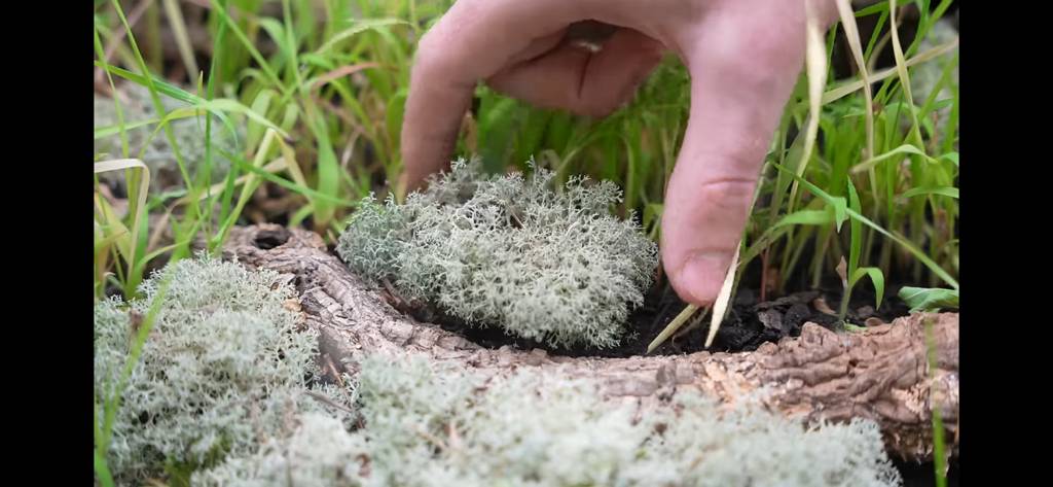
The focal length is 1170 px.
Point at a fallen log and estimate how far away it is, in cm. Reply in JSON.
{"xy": [651, 382], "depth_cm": 29.2}
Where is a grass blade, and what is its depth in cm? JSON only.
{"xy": [722, 300], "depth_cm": 30.2}
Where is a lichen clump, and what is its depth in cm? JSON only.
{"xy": [511, 252], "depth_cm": 31.8}
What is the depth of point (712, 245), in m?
0.29
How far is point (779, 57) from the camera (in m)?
0.28
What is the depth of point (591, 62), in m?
0.35
